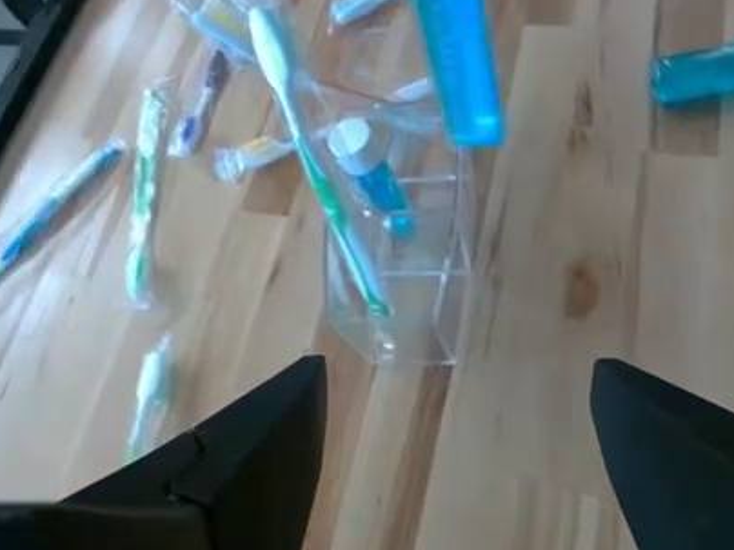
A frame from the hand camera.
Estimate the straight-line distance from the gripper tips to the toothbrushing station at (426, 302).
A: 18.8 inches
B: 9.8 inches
B
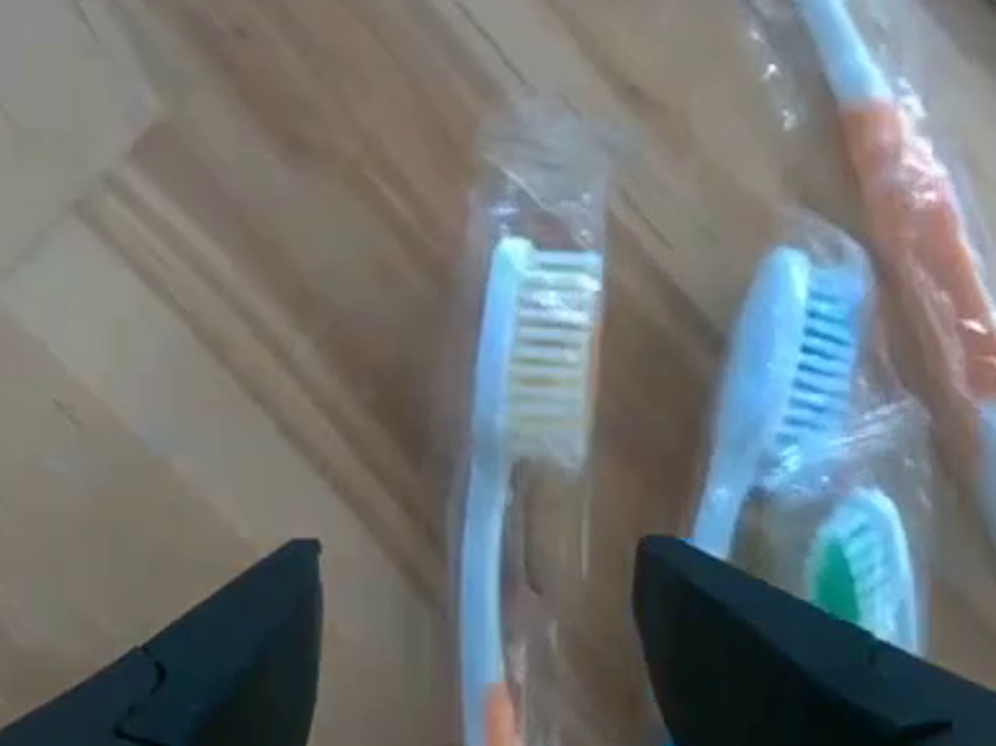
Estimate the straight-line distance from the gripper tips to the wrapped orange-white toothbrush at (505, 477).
0.6 inches.
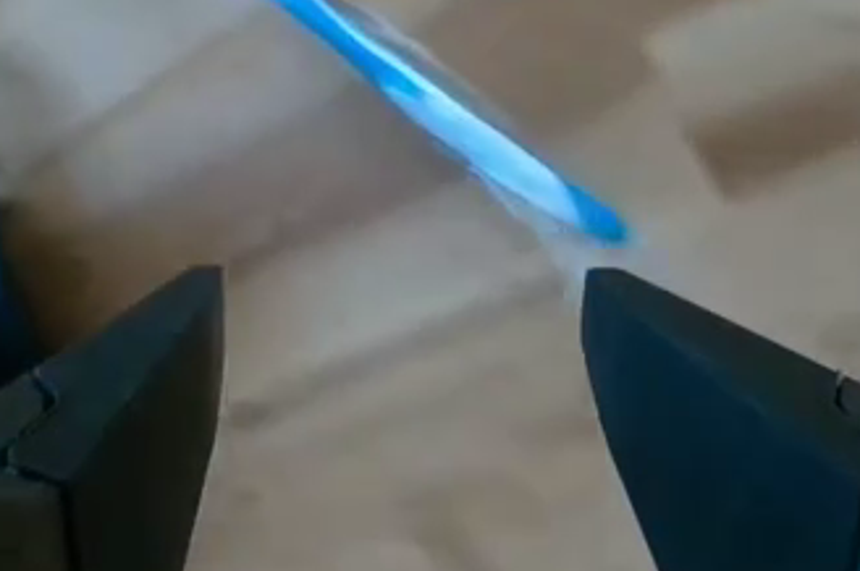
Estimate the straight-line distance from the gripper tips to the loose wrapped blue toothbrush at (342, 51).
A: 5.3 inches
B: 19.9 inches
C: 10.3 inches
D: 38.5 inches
A
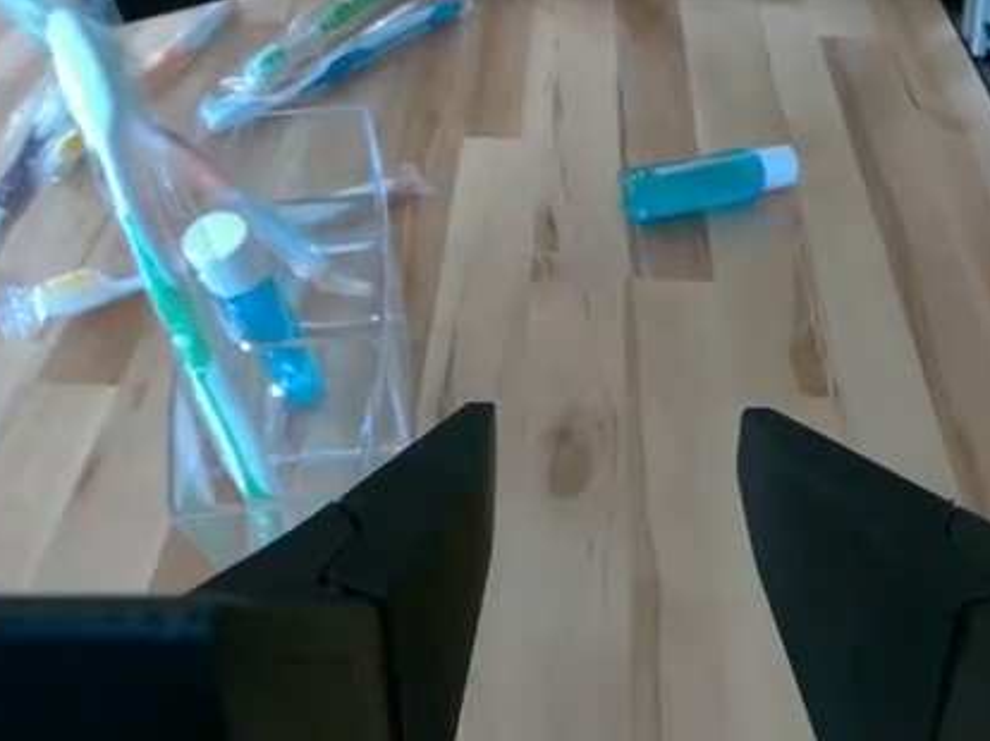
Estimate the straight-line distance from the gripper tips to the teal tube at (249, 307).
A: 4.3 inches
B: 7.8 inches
B
